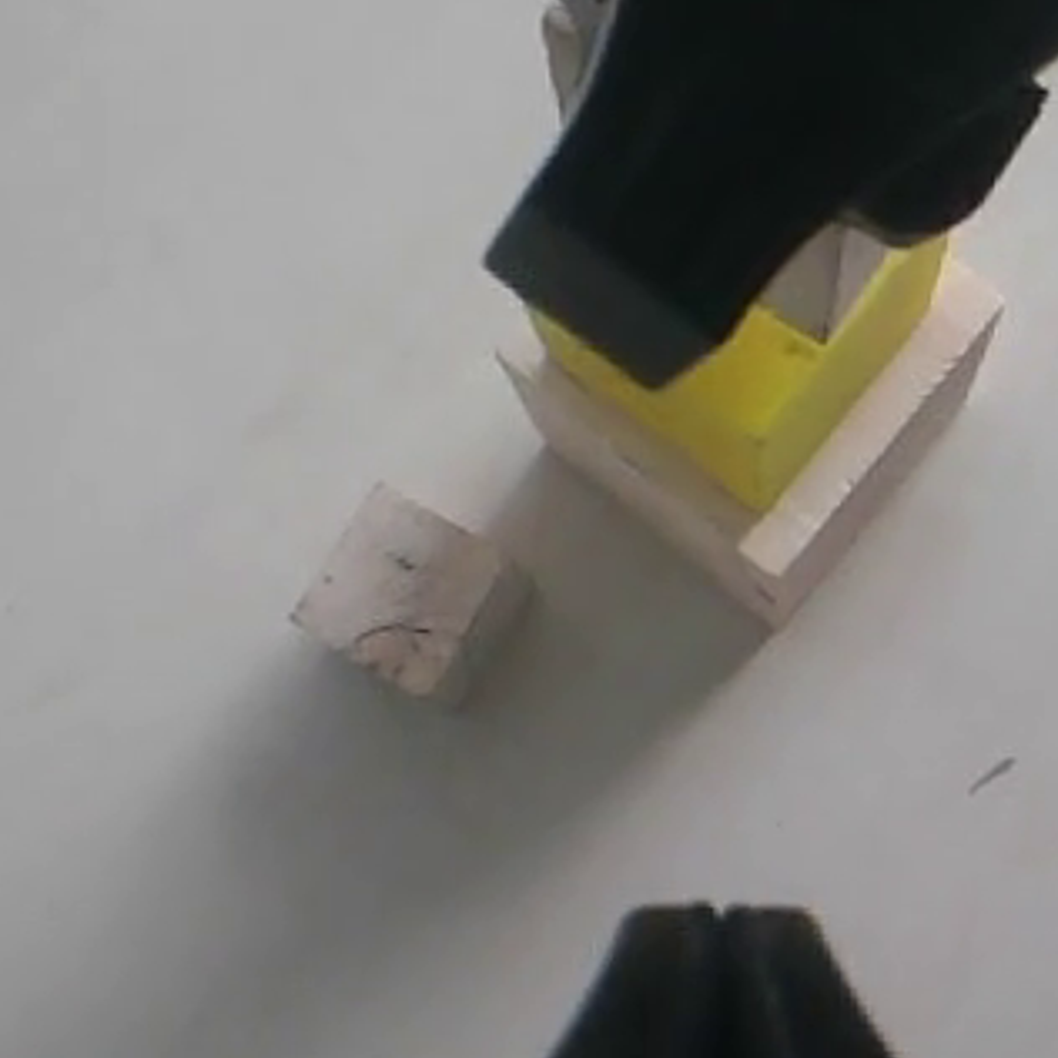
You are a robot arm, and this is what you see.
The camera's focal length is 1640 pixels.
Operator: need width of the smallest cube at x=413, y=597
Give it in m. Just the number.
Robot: 0.045
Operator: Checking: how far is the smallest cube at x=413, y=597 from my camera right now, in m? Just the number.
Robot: 0.388
